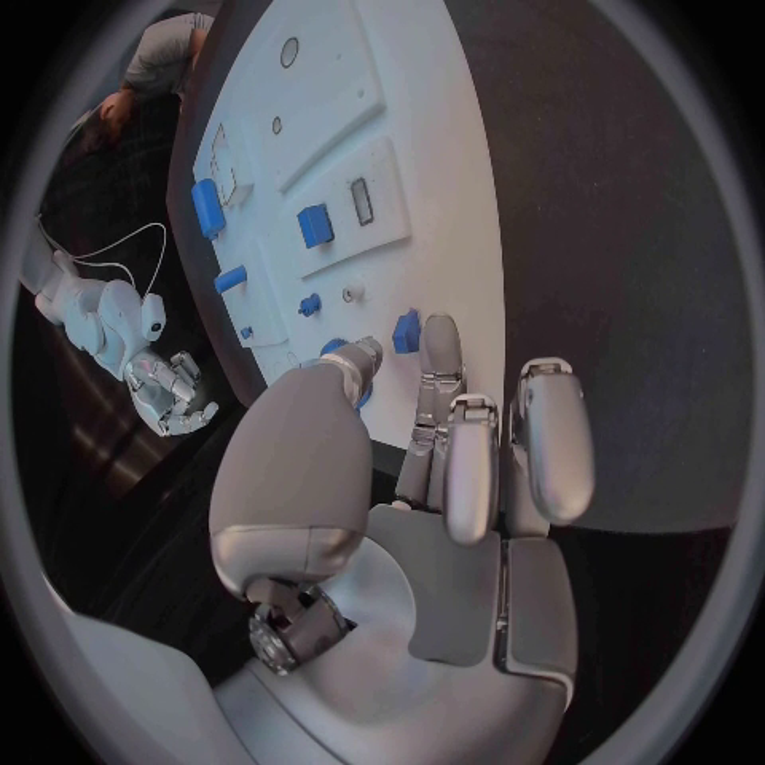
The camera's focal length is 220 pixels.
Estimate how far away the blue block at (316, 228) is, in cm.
13.1
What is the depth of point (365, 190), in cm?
11.4
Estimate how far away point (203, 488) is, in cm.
84.1
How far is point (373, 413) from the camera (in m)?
0.228
